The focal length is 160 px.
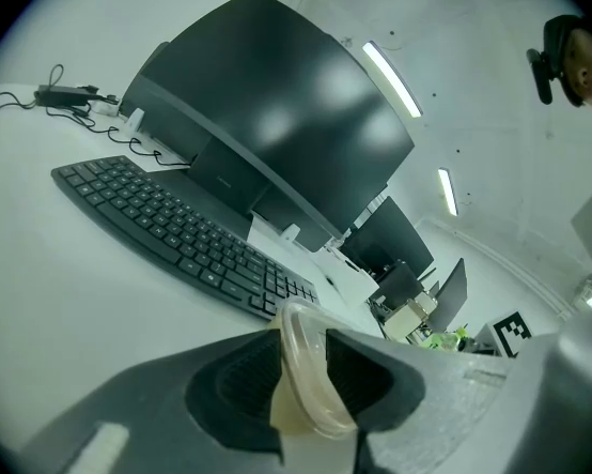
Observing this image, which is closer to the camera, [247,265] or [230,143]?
[247,265]

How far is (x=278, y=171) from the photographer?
0.903ft

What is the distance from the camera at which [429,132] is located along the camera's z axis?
1.91m

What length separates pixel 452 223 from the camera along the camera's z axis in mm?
2733

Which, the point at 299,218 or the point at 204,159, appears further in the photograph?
the point at 299,218

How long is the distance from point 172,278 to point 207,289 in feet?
0.12

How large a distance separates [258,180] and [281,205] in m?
0.13

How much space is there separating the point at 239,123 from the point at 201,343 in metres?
0.30

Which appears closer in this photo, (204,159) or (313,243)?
(204,159)

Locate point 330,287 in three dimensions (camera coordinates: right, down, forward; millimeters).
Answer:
(101, 146, 449)

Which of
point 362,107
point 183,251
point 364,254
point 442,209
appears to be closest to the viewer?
point 183,251

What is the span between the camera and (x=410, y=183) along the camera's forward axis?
287.8cm

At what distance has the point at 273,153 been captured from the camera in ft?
0.86

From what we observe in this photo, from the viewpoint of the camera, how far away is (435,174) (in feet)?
7.87

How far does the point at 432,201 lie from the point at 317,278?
3.94 meters

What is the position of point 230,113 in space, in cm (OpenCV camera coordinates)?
(-10.8, -20.4, 22.5)

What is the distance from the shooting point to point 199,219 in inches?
8.27

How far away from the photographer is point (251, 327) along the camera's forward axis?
15.3 cm

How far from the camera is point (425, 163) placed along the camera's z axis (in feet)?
7.83

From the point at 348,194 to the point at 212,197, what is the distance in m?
0.29

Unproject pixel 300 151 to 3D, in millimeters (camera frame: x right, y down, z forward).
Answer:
(8, -153, 273)

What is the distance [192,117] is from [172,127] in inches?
7.90

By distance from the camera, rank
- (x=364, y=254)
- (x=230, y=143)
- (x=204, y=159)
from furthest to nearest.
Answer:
(x=364, y=254) → (x=204, y=159) → (x=230, y=143)
